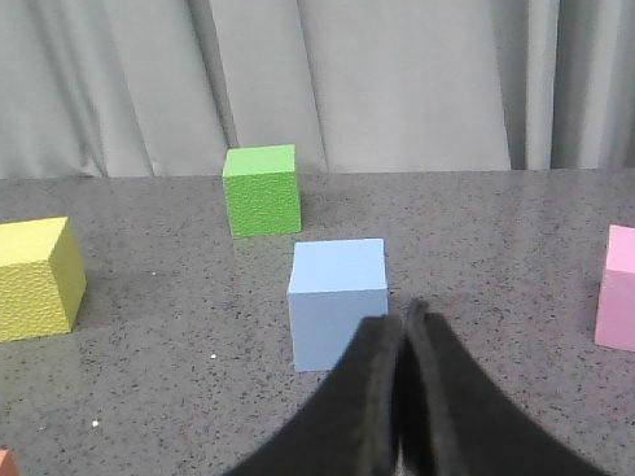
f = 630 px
| true width of the green cube near (259, 173) | 59 millimetres. |
| farther object (the green cube near (259, 173) | the yellow cube near (34, 275)) | The green cube. |
| 3D distance between the green cube near (259, 173) and the yellow cube near (34, 275) | 183 millimetres. |
